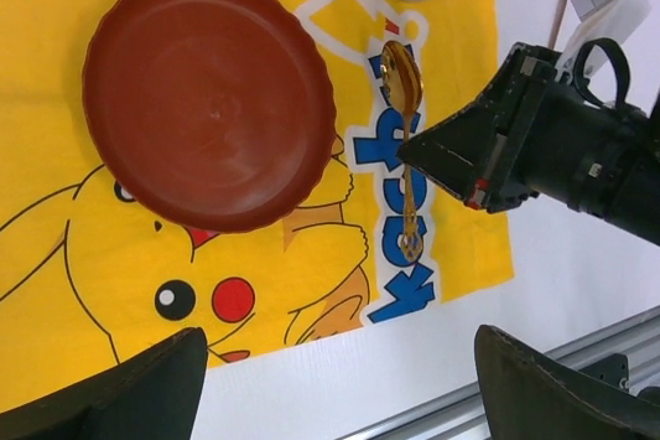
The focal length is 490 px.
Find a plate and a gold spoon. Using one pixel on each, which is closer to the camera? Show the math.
Plate: at (207, 93), depth ≈ 34.4 cm
Gold spoon: at (401, 81), depth ≈ 39.9 cm
Depths: 34.4 < 39.9
Closer to the camera: plate
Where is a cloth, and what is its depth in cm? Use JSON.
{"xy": [61, 279], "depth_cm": 32.4}
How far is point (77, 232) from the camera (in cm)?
32.4
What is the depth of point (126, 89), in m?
0.320
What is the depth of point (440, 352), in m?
0.476
